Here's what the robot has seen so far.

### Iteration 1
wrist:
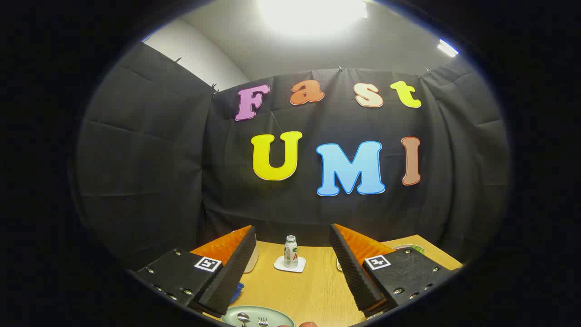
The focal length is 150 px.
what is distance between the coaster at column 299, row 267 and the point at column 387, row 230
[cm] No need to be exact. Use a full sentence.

Measured in 3D, the distance from the coaster at column 299, row 267 to the point at column 387, row 230 is 56 centimeters.

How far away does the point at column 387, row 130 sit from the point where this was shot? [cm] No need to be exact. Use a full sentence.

The point at column 387, row 130 has a depth from the camera of 70 centimeters.

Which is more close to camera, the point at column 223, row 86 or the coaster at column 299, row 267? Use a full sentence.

Of the point at column 223, row 86 and the coaster at column 299, row 267, the one in front from the camera's view is the coaster at column 299, row 267.

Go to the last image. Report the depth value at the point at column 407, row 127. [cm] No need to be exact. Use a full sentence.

The distance between the lens and the point at column 407, row 127 is 68 centimeters.


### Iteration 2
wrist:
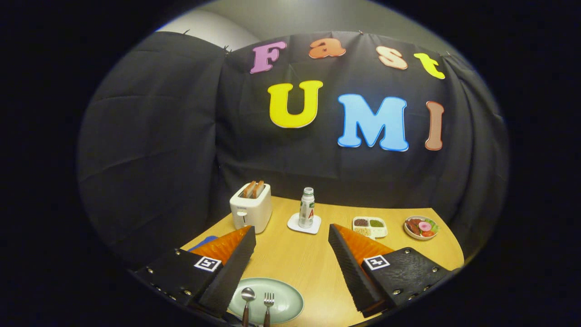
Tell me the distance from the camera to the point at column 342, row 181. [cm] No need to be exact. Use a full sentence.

From the lens, the point at column 342, row 181 is about 76 centimeters away.

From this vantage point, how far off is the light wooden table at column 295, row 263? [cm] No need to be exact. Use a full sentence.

Relative to the camera, the light wooden table at column 295, row 263 sits at a depth of 39 centimeters.

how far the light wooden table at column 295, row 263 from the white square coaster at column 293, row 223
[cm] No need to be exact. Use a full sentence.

The vector from the light wooden table at column 295, row 263 to the white square coaster at column 293, row 223 has a length of 24 centimeters.

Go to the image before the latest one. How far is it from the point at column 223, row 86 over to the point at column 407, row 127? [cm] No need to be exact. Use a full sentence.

The 3D distance between the point at column 223, row 86 and the point at column 407, row 127 comes to 174 centimeters.

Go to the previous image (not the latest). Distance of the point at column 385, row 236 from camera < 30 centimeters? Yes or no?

no

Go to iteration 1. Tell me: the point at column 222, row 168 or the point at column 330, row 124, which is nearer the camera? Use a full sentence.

Comparing how far the point at column 222, row 168 and the point at column 330, row 124 are from the camera, the nearer is the point at column 330, row 124.

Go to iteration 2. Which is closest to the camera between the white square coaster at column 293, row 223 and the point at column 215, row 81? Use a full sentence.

Of the white square coaster at column 293, row 223 and the point at column 215, row 81, the shallower in depth is the white square coaster at column 293, row 223.

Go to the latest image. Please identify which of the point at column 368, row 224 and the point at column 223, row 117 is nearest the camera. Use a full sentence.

The nearer to the camera, of the point at column 368, row 224 and the point at column 223, row 117, is the point at column 368, row 224.

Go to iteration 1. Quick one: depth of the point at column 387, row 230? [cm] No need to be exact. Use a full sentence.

Relative to the camera, the point at column 387, row 230 sits at a depth of 69 centimeters.

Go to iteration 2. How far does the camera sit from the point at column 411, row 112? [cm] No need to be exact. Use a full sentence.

The estimated depth of the point at column 411, row 112 from the camera is 54 centimeters.

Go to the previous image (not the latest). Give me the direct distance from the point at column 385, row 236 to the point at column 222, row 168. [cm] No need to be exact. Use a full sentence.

Taking depth into account, the point at column 385, row 236 and the point at column 222, row 168 are 113 centimeters apart.

